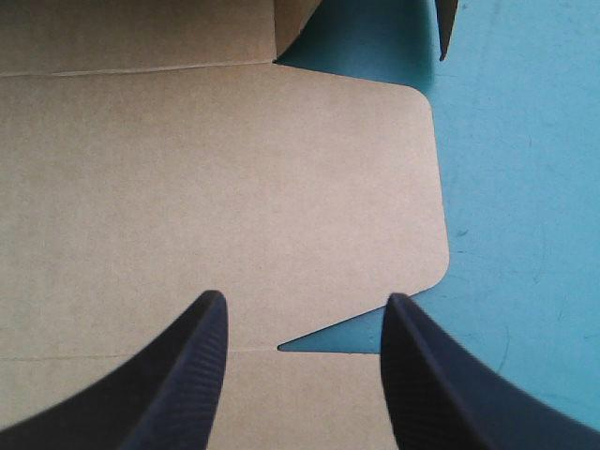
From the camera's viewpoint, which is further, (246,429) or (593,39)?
(593,39)

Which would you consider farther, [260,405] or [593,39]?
[593,39]

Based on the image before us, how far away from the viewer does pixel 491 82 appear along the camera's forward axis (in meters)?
0.296

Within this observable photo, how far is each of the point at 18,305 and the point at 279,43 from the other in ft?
0.736

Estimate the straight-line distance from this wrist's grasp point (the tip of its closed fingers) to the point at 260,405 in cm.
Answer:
14.6

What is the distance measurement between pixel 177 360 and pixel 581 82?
30.7 centimetres

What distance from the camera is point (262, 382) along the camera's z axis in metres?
0.249

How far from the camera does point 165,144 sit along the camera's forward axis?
0.956ft

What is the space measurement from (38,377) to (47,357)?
0.035 ft

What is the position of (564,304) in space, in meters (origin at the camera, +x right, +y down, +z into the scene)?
(0.147, 0.056, 0.258)

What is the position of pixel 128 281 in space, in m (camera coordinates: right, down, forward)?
(-0.098, 0.045, 0.268)

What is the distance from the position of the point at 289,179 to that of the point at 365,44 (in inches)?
4.18

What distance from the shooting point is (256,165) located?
11.23 inches

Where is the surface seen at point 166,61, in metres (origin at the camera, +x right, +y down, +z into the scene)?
(-0.088, -0.094, 0.309)

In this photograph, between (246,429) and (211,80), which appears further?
(211,80)

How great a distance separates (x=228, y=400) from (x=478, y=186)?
0.187 meters

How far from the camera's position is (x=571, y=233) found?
268 mm

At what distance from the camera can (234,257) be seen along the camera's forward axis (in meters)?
0.270

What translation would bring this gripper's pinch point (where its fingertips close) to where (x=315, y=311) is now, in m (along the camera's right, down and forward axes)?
(0.008, 0.028, 0.135)

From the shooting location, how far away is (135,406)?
70 millimetres

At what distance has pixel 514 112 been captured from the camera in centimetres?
28.9

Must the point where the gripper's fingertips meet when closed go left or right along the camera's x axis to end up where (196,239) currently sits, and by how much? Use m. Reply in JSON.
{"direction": "left", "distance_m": 0.062}

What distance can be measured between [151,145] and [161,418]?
243 mm

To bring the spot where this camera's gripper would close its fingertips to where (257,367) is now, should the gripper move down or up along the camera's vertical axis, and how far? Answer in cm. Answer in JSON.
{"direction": "down", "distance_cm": 5.7}

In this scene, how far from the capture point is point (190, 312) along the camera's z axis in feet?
0.342
